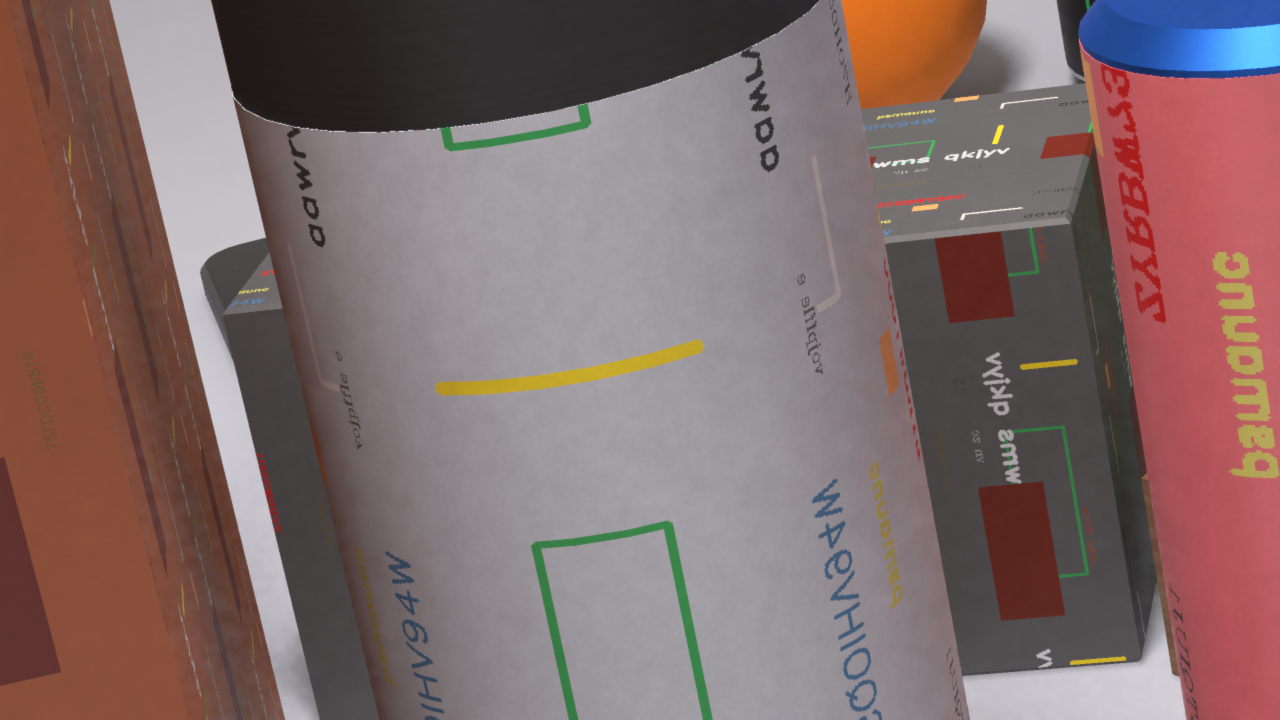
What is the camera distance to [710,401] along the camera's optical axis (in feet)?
1.630

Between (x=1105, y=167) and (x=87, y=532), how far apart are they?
0.152 m

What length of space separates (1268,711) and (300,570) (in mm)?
194

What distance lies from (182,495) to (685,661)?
0.243ft

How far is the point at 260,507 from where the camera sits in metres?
0.791

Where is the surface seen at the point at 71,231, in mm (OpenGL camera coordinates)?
(-61, 14, -451)

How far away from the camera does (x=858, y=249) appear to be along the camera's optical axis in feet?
1.677

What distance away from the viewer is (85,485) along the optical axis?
0.452 meters

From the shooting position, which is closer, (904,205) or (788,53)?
(788,53)

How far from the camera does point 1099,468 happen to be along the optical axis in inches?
25.50

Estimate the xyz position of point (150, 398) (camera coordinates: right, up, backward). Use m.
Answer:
(-0.061, -0.005, -0.518)

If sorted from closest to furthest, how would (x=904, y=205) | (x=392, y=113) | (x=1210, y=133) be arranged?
(x=392, y=113) < (x=1210, y=133) < (x=904, y=205)

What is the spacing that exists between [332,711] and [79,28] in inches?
7.23

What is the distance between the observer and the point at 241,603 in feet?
2.025

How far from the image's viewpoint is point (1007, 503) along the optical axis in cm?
65.3

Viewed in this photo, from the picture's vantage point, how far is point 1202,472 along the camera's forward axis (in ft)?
1.769

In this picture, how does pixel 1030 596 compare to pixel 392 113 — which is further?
pixel 1030 596

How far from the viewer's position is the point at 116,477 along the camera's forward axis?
17.79 inches

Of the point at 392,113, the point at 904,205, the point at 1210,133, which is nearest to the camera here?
the point at 392,113

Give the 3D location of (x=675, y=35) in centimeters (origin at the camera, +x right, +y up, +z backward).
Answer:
(0.4, 3.8, -48.3)

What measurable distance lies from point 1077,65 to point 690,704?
0.437 m
